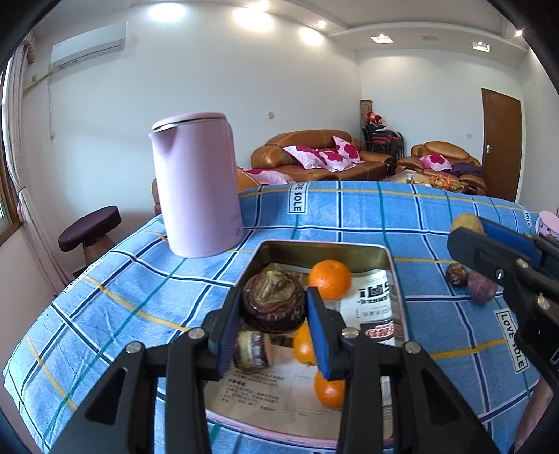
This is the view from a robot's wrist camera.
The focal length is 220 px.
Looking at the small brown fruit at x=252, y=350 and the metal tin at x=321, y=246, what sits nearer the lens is the small brown fruit.
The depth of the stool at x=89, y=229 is 108.7cm.
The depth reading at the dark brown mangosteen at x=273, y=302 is 10.3cm.
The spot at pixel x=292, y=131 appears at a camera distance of 265.3cm.
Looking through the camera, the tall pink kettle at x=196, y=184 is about 27.6cm away.
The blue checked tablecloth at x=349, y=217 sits 35.5cm from the camera.
